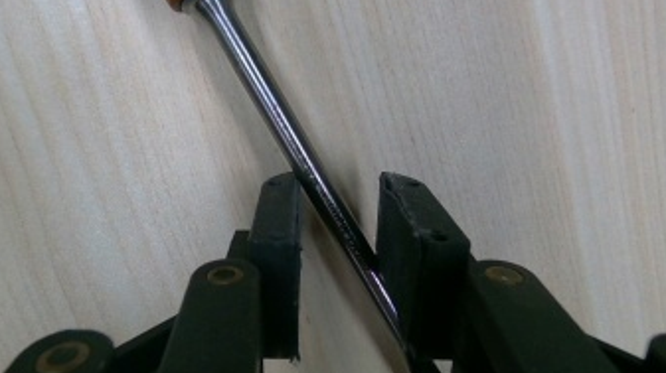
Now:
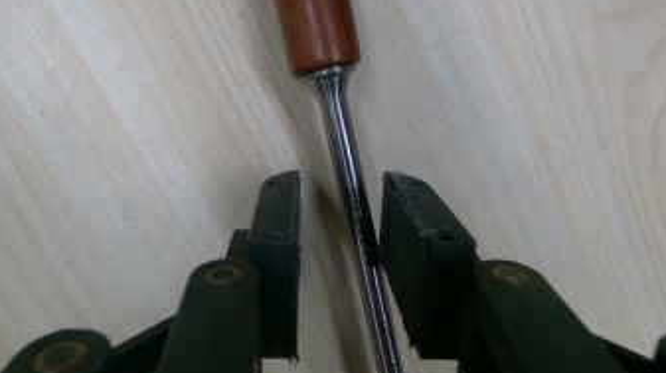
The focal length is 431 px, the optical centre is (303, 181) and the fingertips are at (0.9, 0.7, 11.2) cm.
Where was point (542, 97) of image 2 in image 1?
[634, 53]
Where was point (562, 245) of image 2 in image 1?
[621, 233]
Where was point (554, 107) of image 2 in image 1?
[644, 66]
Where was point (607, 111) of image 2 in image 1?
out of view
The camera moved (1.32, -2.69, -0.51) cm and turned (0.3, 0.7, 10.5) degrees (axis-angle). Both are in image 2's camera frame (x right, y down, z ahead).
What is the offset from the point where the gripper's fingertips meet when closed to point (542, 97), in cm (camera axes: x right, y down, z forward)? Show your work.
In image 1: (634, 53)
Lens distortion: small
Without the rotation = (634, 53) rotated by (-0.3, -0.7, -10.5) degrees = (597, 0)
Disparity in y = 0 - 97 = -97 px
Pixels from centre = 0 - 181 = -181 px
Depth = (focal length * move down - pixels from centre * move ahead) / disparity = (431 * (-2.69) - (-181) * (-0.51)) / (-97) = (-1159.39 - 92.31) / (-97) = -1251.7 / (-97) = 12.9 cm
Right of the camera = (x - centre x) * depth / focal length = (542 - 303) * 12.9 / 431 = 7.2 cm
Down from the camera = (y - centre y) * depth / focal length = (97 - 181) * 12.9 / 431 = -2.5 cm
From the fingertips = (right, down, depth) - fingertips = (7.2, -2.5, 12.9) - (0.9, 0.7, 11.2) = (6.3, -3.2, 1.7) cm
Between the fingers? no
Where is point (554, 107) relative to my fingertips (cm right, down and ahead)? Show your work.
In image 1: (644, 66)
Lens distortion: small
Without the rotation = (644, 66) rotated by (-0.3, -0.7, -10.5) degrees = (609, 10)
Disparity in y = 10 - 107 = -97 px
Pixels from centre = 10 - 181 = -171 px
Depth = (focal length * move down - pixels from centre * move ahead) / disparity = (431 * (-2.69) - (-171) * (-0.51)) / (-97) = (-1159.39 - 87.21) / (-97) = -1246.6 / (-97) = 12.9 cm
Right of the camera = (x - centre x) * depth / focal length = (554 - 303) * 12.9 / 431 = 7.5 cm
Down from the camera = (y - centre y) * depth / focal length = (107 - 181) * 12.9 / 431 = -2.2 cm
From the fingertips = (right, down, depth) - fingertips = (7.5, -2.2, 12.9) - (0.9, 0.7, 11.2) = (6.6, -2.9, 1.7) cm
Between the fingers? no
